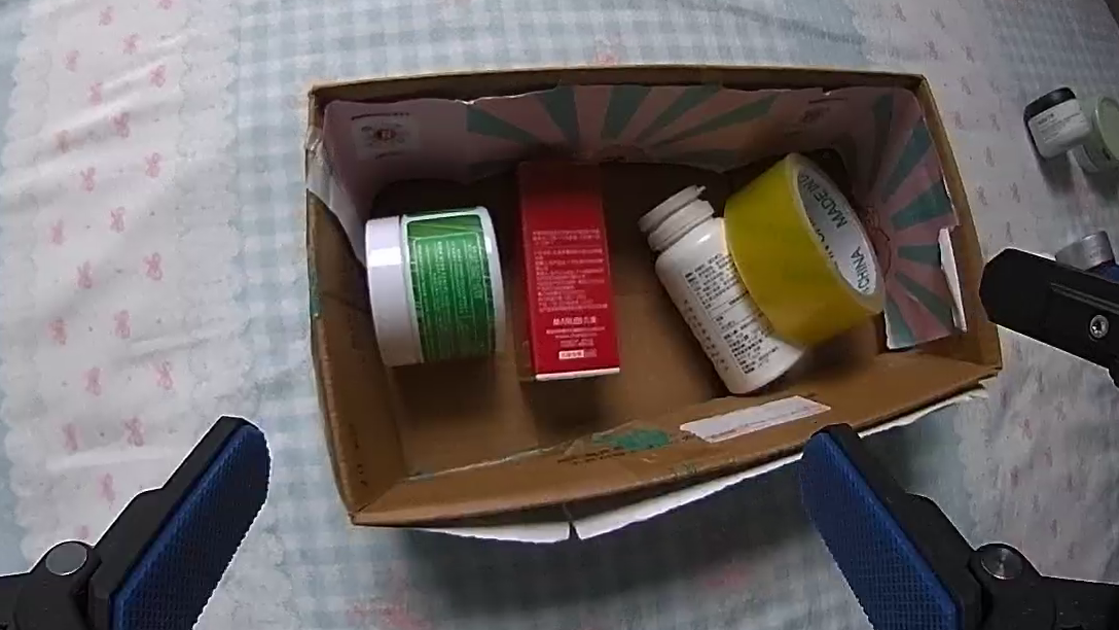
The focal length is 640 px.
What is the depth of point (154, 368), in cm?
29.7
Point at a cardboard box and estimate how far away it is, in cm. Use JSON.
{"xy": [431, 445], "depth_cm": 30.6}
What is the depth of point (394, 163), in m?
0.311
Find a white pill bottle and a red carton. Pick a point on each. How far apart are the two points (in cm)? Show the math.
White pill bottle: pixel (682, 226), depth ~ 31.6 cm
Red carton: pixel (568, 315), depth ~ 29.3 cm
Difference across the image ~ 7.3 cm
Depth difference = 31.6 - 29.3 = 2.3 cm
Distance = sqrt(difference across the image**2 + depth difference**2) = sqrt(7.3**2 + 2.3**2) = 7.7 cm
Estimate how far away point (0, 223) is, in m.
0.297
